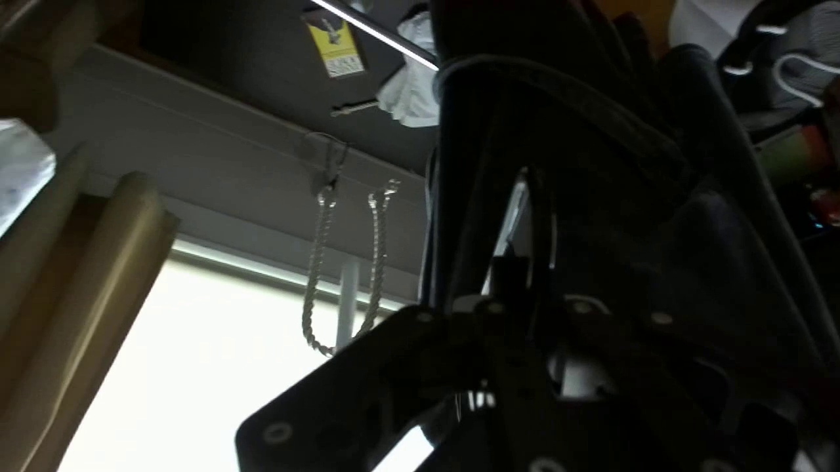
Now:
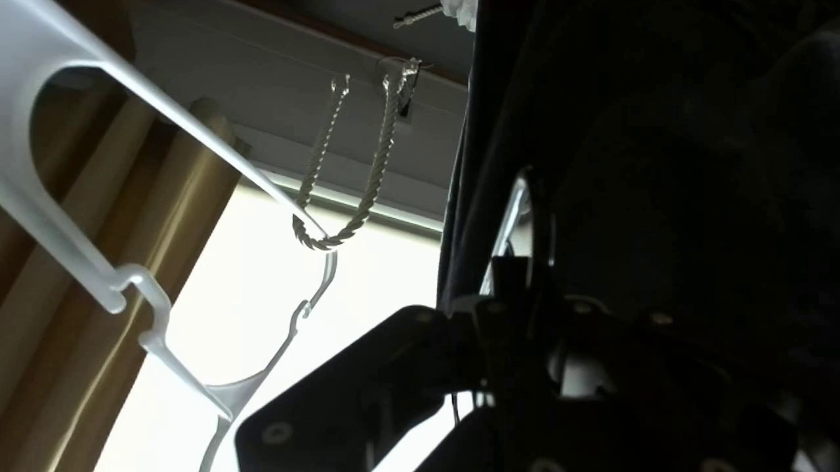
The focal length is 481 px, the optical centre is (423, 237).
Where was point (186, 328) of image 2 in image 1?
[100, 416]
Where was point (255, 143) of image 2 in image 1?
[185, 216]
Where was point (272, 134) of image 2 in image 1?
[200, 206]
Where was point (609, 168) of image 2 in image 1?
[556, 280]
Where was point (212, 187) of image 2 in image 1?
[143, 262]
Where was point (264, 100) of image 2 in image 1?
[191, 171]
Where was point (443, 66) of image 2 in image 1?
[375, 151]
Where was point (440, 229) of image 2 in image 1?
[366, 299]
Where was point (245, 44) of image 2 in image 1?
[172, 113]
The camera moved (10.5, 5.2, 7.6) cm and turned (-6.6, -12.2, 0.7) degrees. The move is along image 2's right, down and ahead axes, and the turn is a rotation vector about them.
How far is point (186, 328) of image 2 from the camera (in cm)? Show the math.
Same point in image 1: (100, 416)
Lens distortion: small
With the camera's turn undone = (100, 416) rotated by (6.6, 12.2, -0.7) degrees = (241, 343)
Shift in x = 241 - 186 = 55 px
Pixels from centre = 241 - 423 = -182 px
Depth = (focal length × move right - pixels from centre × move ahead) / shift = (481 × 10.5 - (-182) × 7.6) / 55 = (5050.5 - (-1383.2)) / 55 = 6433.7 / 55 = 117.0 cm
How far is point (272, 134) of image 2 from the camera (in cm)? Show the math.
Same point in image 1: (200, 206)
Lens distortion: small
With the camera's turn undone = (200, 206) rotated by (6.6, 12.2, -0.7) degrees = (312, 156)
Shift in x = 312 - 272 = 40 px
Pixels from centre = 312 - 423 = -111 px
Depth = (focal length × move right - pixels from centre × move ahead) / shift = (481 × 10.5 - (-111) × 7.6) / 40 = (5050.5 - (-843.6)) / 40 = 5894.1 / 40 = 147.4 cm
